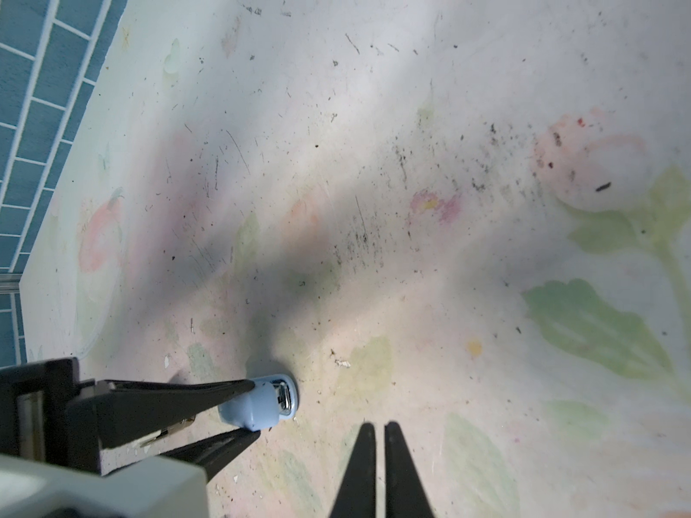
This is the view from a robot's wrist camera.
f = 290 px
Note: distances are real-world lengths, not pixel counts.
straight-line distance the spot at pixel (226, 475) to the spot at pixel (571, 32): 35 cm
3D distance between the spot at pixel (675, 79) and the spot at pixel (475, 363): 13 cm
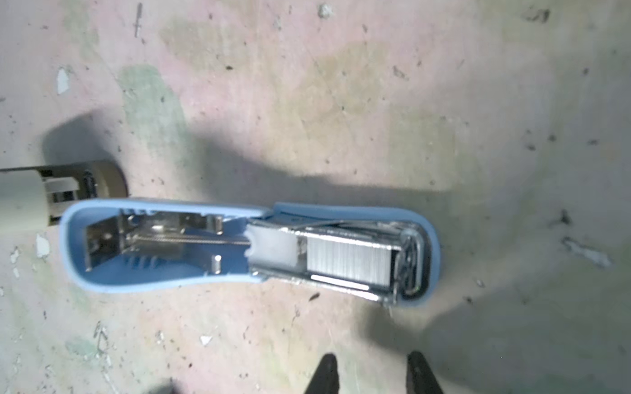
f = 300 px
straight-line distance the spot at pixel (284, 55) to the spot at pixel (481, 80): 6 cm
3D distance between the spot at pixel (320, 155) and the spot at pixel (54, 318): 21 cm
